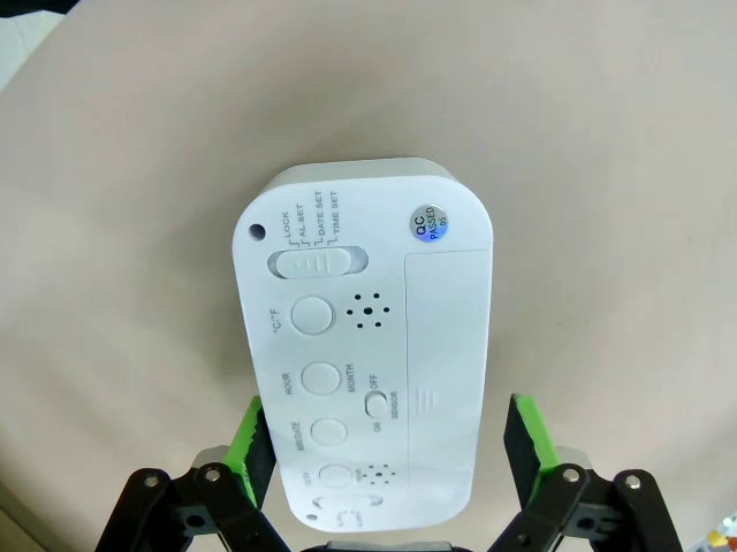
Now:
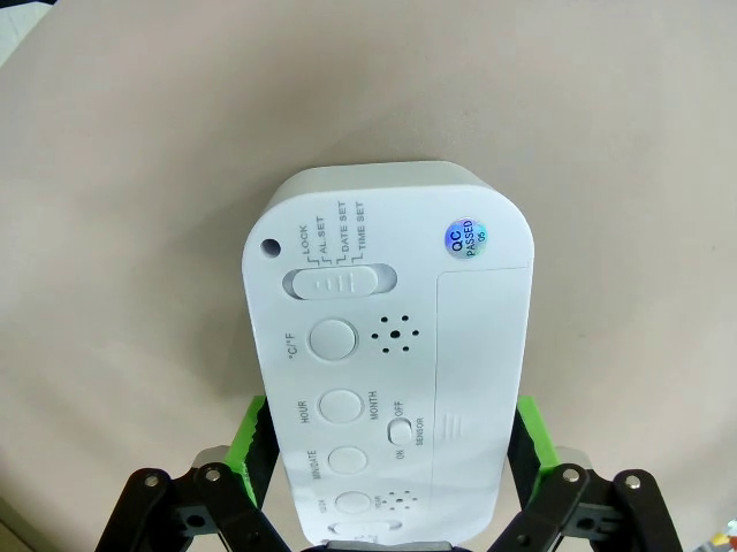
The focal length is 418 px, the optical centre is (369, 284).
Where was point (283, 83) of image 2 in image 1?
[275, 88]
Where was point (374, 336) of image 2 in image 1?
[349, 312]
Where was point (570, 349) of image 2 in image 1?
[549, 337]
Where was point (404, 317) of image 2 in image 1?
[376, 295]
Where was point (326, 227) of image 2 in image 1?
[305, 213]
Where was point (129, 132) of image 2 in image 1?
[137, 133]
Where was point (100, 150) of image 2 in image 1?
[110, 149]
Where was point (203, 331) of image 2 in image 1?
[202, 316]
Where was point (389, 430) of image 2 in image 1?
[366, 403]
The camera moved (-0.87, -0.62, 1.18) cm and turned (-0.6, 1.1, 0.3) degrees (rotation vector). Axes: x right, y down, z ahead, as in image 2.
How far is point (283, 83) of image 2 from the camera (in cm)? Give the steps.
Same point in image 1: (275, 88)
Lens distortion: too large to triangulate
Depth ≈ 11.8 cm
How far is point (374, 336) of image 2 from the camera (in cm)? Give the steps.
Same point in image 1: (349, 312)
Lens distortion: small
With the camera's turn undone = (349, 312) rotated by (0.6, -1.1, -0.3) degrees = (341, 308)
Disparity in x = 341 - 374 = -33 px
Pixels from centre = 341 - 369 = -28 px
Depth = (focal length × move right - pixels from centre × move ahead) / disparity = (418 × (-0.87) - (-28) × 1.18) / (-33) = (-363.66 - (-33.04)) / (-33) = -330.62 / (-33) = 10.0 cm
